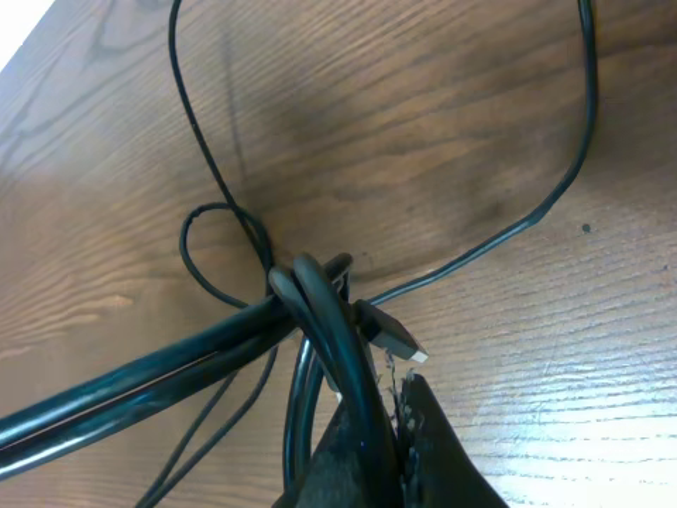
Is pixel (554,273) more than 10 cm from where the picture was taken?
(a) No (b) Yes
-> b
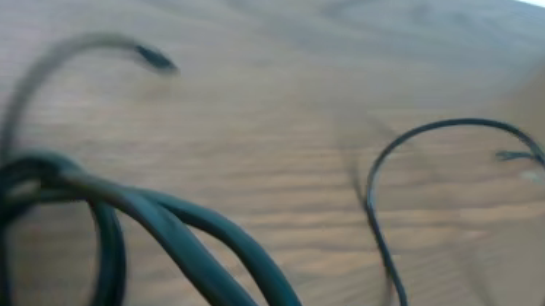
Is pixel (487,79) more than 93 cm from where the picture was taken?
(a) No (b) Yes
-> a
